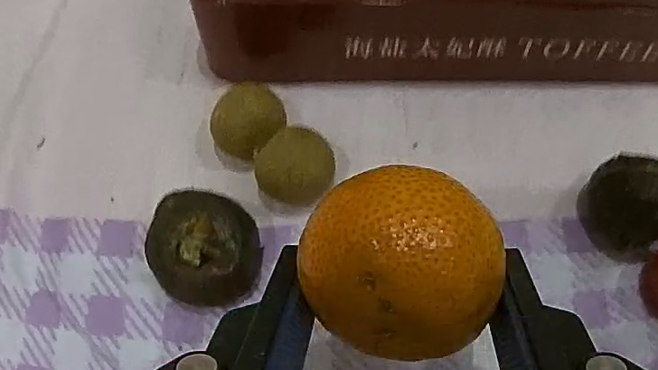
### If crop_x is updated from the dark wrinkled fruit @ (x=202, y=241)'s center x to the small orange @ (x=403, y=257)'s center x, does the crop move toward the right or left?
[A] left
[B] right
[B]

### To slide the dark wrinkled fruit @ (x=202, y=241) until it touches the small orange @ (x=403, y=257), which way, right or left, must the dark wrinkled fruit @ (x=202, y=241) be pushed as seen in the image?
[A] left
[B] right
[B]

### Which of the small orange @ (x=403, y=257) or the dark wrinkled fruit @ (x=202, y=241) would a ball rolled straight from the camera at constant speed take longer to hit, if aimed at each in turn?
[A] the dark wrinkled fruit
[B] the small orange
[A]

